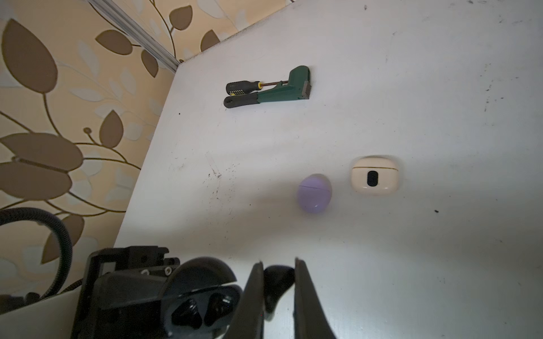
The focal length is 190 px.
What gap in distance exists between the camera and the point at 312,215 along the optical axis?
10.91 inches

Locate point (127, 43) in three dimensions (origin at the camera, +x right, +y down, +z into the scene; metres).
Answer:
(-0.502, -0.386, 0.641)

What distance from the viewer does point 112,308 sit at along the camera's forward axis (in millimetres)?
137

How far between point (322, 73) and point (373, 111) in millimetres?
131

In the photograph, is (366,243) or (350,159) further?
(350,159)

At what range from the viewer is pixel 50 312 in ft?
0.43

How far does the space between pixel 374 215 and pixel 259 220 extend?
0.568ft

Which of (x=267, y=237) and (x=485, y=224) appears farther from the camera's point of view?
(x=267, y=237)

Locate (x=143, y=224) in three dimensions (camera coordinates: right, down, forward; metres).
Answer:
(-0.333, 0.137, 0.477)

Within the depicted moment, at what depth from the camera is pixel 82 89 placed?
532 millimetres

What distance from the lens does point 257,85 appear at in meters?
0.42

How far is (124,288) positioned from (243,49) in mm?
559

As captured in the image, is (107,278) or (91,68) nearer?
(107,278)

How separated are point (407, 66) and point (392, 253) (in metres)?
0.25

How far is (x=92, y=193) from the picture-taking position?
21.08 inches

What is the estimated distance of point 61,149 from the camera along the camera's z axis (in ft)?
1.60

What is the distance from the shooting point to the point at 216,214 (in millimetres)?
369
